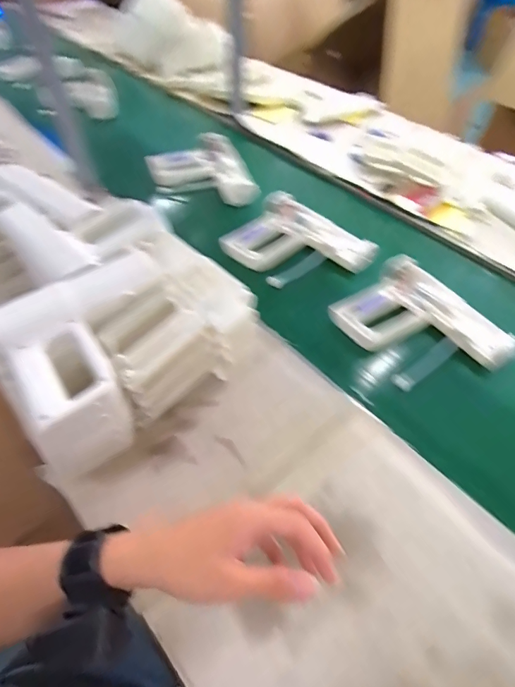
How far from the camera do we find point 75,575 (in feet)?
0.948

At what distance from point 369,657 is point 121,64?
151.4 cm

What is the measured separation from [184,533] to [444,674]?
268 millimetres

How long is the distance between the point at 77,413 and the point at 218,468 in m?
0.187

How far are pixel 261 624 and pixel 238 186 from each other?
0.712 meters

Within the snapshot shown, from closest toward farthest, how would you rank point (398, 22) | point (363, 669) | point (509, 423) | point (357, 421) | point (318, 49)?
point (363, 669) < point (357, 421) < point (509, 423) < point (398, 22) < point (318, 49)

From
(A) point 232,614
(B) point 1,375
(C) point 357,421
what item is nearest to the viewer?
(A) point 232,614

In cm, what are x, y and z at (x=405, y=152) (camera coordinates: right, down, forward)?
(33.4, -43.1, 89.0)

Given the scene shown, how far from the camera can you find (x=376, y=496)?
1.486 ft

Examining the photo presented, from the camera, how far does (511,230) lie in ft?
2.450

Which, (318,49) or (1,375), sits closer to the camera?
(1,375)

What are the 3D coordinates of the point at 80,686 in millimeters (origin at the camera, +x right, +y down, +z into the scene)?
(-200, 388, 446)

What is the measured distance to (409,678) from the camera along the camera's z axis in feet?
1.131

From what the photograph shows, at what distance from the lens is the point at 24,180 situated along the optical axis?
679 mm

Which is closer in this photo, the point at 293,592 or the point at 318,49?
the point at 293,592

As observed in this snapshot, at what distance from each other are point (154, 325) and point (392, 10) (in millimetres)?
1505

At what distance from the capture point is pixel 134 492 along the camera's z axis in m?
0.462

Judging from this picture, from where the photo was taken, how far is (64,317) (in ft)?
1.477

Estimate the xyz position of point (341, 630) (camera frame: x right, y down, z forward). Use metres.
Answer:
(0.080, 0.272, 0.373)

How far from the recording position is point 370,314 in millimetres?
630

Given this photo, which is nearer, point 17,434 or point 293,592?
point 293,592

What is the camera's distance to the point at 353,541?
0.424 meters

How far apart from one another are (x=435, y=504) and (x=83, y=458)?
0.401 m
